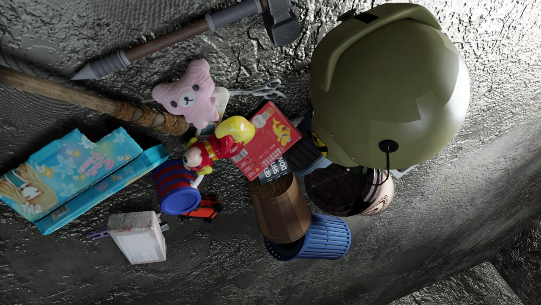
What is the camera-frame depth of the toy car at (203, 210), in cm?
84.5
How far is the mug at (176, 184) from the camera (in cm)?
73.0
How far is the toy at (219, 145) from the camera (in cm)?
68.6
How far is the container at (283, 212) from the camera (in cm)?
87.9
